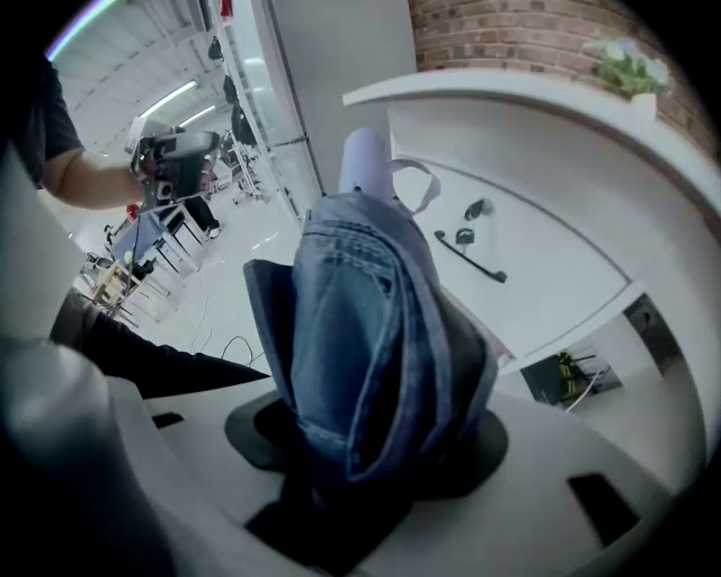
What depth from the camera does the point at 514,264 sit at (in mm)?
162

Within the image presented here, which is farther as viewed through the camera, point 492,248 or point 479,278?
point 479,278

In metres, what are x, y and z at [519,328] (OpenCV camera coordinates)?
(0.217, 0.056, 0.186)

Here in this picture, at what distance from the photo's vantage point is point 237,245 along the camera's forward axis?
4.329ft

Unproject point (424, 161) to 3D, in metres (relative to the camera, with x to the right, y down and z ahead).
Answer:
(0.086, -0.181, 0.203)

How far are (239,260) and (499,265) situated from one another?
1.54 m

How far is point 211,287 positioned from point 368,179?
1.52 meters

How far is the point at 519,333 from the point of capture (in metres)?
0.19

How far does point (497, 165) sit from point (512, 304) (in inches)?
6.79

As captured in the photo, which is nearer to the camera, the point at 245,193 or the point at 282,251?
the point at 282,251

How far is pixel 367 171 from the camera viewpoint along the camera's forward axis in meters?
0.13

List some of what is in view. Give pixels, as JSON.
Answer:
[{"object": "umbrella", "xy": [362, 339]}]

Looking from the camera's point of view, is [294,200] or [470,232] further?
[294,200]

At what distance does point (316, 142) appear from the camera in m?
0.42

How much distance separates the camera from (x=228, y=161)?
1.57 meters

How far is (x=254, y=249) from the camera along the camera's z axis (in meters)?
1.22

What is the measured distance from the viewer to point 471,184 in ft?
0.54

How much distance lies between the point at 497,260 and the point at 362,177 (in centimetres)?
18.8
